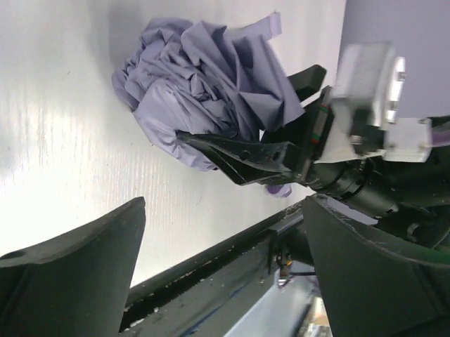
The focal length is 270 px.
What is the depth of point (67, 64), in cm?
17.7
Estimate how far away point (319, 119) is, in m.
0.190
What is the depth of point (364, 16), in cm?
76.2
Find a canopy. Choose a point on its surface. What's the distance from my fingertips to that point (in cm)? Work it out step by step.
Where the fingertips would meet: pixel (223, 199), depth ≈ 14.9 cm
Canopy: pixel (204, 91), depth ≈ 20.8 cm
Forward = object depth - fingertip depth = 20.8 - 14.9 = 5.9 cm
Right of the fingertips ≈ -1.5 cm
Down from the fingertips ≈ -7.6 cm
Distance = sqrt(forward^2 + right^2 + down^2) = sqrt(5.9^2 + (-1.5)^2 + (-7.6)^2) = 9.7 cm
